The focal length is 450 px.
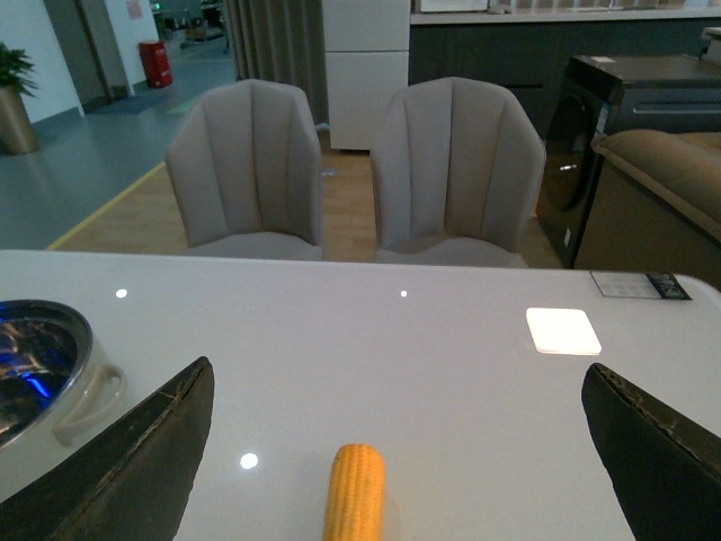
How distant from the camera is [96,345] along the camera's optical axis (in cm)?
43.0

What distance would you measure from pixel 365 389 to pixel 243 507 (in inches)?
7.71

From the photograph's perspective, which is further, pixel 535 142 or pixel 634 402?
pixel 535 142

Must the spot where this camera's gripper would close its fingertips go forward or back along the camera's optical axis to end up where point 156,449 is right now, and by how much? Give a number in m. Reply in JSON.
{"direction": "back", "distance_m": 0.025}

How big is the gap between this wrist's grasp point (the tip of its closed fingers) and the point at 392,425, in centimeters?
43.6

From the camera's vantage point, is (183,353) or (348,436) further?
(183,353)

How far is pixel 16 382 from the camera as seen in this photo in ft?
1.59

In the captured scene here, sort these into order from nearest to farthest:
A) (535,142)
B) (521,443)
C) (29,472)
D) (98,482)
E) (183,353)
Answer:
(98,482), (29,472), (521,443), (183,353), (535,142)

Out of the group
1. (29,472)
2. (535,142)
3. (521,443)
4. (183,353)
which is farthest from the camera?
(535,142)

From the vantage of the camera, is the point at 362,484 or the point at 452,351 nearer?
the point at 362,484

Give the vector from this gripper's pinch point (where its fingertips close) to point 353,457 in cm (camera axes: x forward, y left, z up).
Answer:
(30.8, 1.5, -14.3)

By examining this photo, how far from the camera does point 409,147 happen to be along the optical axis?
45.49 inches

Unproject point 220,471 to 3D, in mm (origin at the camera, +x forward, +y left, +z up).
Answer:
(461, 145, -202)

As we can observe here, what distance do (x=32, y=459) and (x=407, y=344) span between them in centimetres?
43.4

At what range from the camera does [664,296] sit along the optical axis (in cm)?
71.6

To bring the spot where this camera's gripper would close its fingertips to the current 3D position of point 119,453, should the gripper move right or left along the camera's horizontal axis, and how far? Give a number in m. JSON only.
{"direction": "left", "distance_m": 0.046}

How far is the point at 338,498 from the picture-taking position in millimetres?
376

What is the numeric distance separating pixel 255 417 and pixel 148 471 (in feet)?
1.56

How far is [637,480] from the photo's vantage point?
8.3 cm

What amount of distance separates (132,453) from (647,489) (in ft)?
0.29

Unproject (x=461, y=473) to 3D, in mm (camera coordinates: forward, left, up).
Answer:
(455, -102, -202)

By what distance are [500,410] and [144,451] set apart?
1.689 ft

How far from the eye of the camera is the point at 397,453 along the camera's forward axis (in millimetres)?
475

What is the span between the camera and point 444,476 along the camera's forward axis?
1.486 ft

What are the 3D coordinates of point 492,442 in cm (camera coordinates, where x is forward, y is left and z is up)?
(49.0, -14.5, -18.3)

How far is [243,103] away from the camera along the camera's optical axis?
3.841ft

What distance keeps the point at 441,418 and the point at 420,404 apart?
3.2 cm
